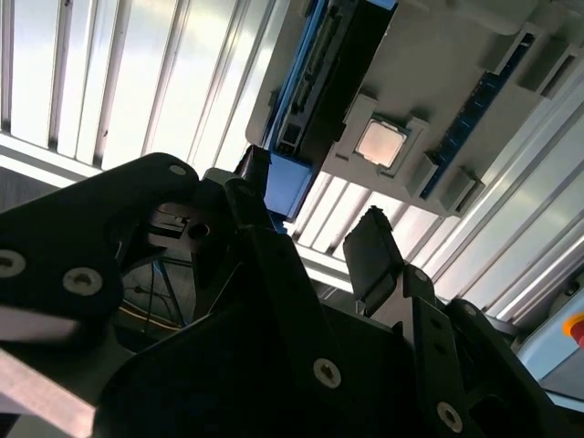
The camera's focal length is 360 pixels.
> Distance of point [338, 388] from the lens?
62 mm
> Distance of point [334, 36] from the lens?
132 mm
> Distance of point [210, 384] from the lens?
61 mm
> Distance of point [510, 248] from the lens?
368 mm
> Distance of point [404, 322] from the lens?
95 mm
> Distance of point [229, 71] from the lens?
287 mm
